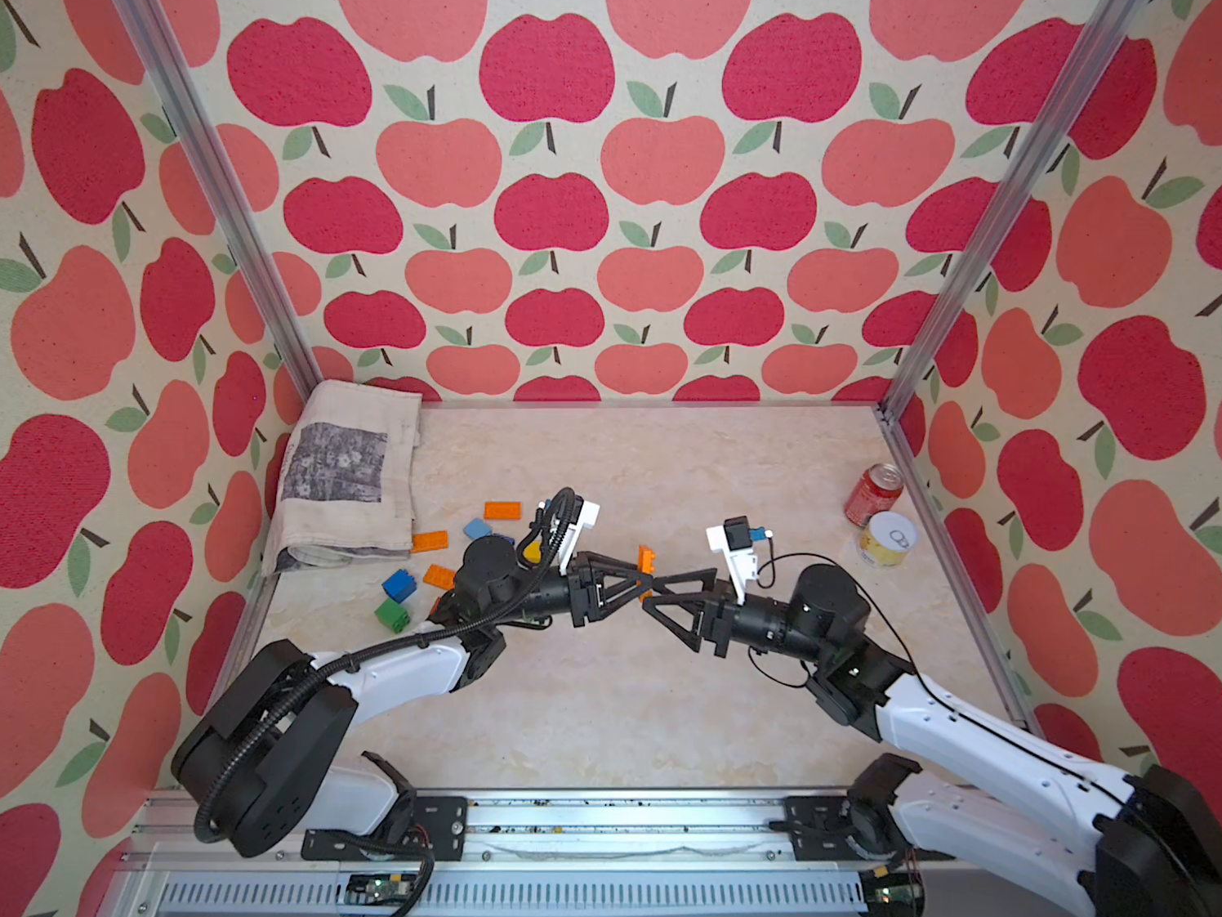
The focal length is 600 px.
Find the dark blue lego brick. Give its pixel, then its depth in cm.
(399, 585), 95.2 cm
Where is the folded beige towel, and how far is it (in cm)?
(343, 494), 101.9 cm
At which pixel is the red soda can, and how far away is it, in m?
(876, 491), 0.968 m
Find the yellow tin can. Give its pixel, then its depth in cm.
(887, 537), 96.1 cm
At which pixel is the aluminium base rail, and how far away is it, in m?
(530, 859), 0.729 m
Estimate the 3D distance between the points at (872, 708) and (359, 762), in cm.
51.4
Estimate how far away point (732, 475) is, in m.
1.127
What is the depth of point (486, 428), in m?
1.214
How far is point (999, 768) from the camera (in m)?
0.487
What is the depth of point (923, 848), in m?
0.618
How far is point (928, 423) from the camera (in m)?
1.155
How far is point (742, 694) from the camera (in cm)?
86.6
